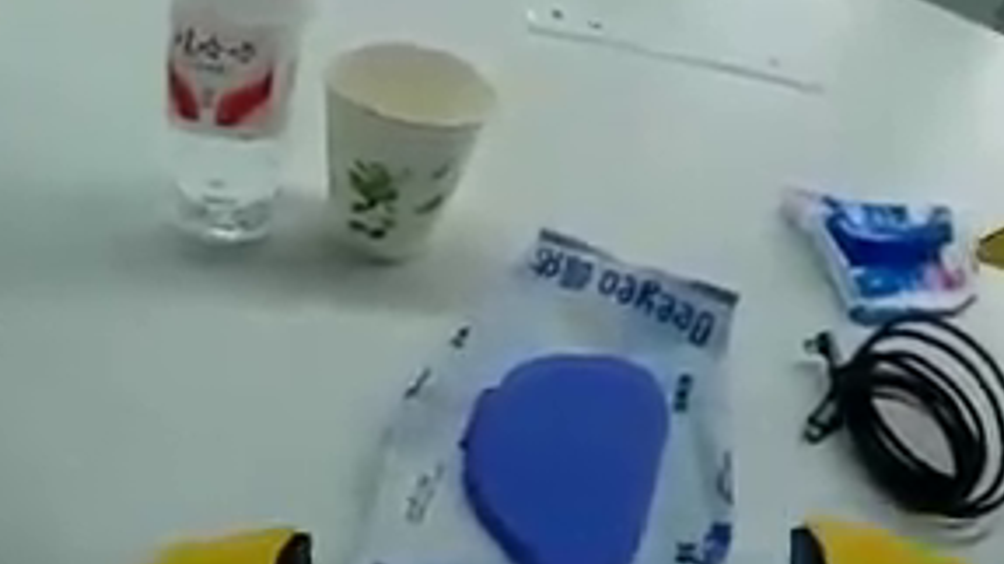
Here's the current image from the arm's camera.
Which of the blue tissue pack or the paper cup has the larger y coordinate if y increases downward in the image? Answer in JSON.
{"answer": "the blue tissue pack"}
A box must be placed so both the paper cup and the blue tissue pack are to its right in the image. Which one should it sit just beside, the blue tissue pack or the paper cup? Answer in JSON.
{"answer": "the paper cup"}
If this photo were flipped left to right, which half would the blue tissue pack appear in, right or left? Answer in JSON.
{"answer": "left"}
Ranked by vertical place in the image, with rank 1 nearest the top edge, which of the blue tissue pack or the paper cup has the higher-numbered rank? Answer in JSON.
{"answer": "the blue tissue pack"}
